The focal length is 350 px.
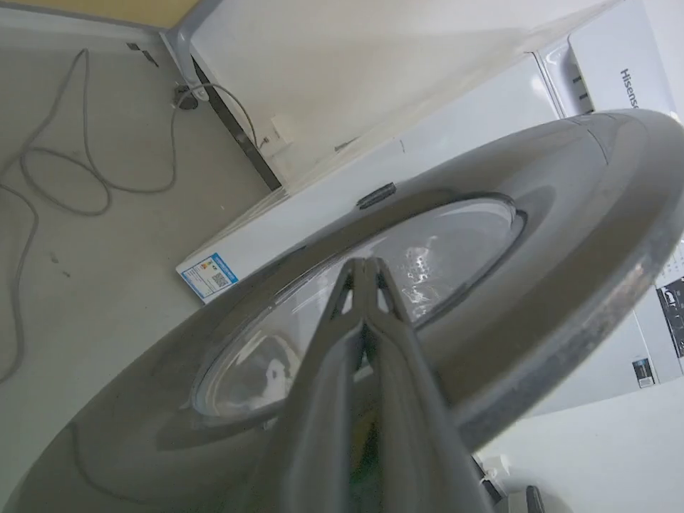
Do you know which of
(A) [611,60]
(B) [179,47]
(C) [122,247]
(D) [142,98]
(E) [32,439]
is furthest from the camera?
(B) [179,47]

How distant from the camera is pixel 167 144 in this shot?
84.4cm

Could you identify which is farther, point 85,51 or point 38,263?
point 85,51

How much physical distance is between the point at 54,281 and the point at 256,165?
656mm

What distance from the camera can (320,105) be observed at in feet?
3.304

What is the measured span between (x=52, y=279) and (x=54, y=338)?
0.093 meters

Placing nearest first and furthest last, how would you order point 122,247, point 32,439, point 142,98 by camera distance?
point 32,439
point 122,247
point 142,98

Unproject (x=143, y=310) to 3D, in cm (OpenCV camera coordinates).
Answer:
(-35.8, 9.7, 65.6)

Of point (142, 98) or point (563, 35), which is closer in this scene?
point (563, 35)

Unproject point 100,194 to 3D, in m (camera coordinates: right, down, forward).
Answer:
(-0.450, -0.117, 0.673)

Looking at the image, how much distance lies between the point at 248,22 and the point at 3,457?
106.0cm

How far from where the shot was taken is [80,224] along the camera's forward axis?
623mm

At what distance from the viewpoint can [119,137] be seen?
0.749 metres

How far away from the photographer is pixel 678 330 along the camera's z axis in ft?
1.664

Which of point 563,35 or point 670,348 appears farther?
point 670,348

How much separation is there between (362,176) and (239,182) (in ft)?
1.942

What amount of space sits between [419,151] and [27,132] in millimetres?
661

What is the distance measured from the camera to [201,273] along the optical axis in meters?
0.709

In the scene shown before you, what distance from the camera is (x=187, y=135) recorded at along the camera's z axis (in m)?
0.909

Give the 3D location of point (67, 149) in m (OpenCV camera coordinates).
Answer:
(-0.501, -0.195, 0.652)

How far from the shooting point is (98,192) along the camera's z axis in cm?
66.9

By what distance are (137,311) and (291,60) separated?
76.7 cm

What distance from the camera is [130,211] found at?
2.318ft
